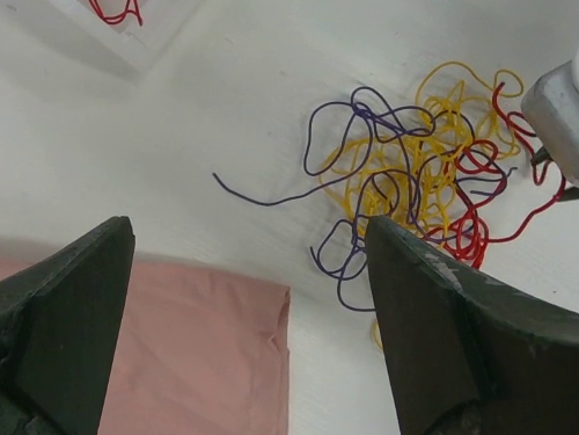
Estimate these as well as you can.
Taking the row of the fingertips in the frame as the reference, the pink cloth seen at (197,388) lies below it.
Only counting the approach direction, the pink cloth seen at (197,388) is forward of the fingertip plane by 20 millimeters.
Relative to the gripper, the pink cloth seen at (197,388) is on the left.
